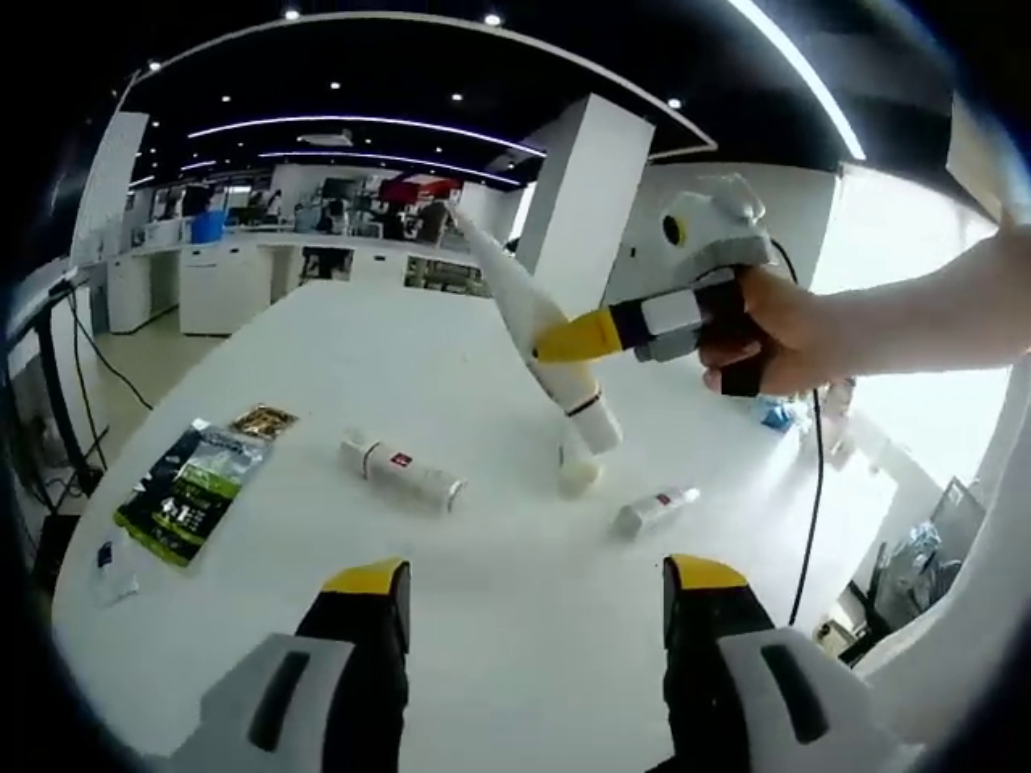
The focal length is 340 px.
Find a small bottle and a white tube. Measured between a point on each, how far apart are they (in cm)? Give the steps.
Small bottle: at (650, 511), depth ≈ 28.8 cm
White tube: at (527, 310), depth ≈ 20.5 cm
Gap in the image plane ≈ 19.1 cm
Depth gap = 28.8 - 20.5 = 8.3 cm
Straight-line distance = sqrt(gap in the image plane^2 + depth gap^2) = sqrt(19.1^2 + 8.3^2) = 20.8 cm
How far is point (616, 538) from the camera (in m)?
0.288
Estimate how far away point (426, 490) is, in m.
0.259
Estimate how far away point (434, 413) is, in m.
0.395
